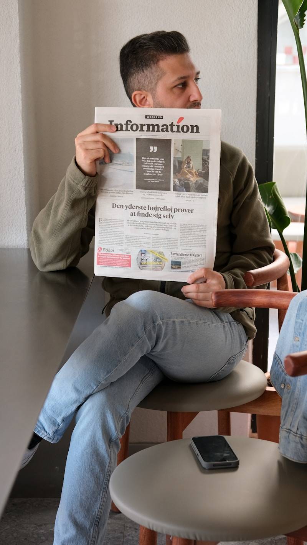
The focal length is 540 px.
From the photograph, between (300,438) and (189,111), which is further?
(189,111)

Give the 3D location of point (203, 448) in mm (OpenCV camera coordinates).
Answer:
(84, 297, 916)

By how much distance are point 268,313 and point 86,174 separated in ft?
3.26

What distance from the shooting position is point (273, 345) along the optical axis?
200 cm

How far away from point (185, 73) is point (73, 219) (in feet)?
1.51

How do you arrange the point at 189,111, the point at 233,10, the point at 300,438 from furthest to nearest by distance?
the point at 233,10 > the point at 189,111 > the point at 300,438

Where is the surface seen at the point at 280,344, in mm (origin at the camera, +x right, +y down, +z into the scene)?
(230, 131, 983)

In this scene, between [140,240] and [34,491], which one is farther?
[34,491]

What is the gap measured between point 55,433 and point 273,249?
741 mm

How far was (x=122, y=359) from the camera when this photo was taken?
1081mm

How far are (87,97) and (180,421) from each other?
1.09 meters

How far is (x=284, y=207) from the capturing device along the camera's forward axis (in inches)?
67.5

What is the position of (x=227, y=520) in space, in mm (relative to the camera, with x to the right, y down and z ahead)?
(102, 343, 749)

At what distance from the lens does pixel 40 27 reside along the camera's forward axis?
5.65 feet

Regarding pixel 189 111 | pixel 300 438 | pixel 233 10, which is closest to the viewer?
pixel 300 438

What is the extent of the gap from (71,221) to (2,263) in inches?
11.4

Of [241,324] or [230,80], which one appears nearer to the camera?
[241,324]

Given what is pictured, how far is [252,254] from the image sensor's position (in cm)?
142

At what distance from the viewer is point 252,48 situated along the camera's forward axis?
5.65 feet

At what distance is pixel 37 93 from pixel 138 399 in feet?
3.61

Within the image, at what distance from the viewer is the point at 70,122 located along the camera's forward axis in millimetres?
1781

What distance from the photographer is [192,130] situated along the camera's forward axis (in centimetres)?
118

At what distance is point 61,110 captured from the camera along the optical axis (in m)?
1.77
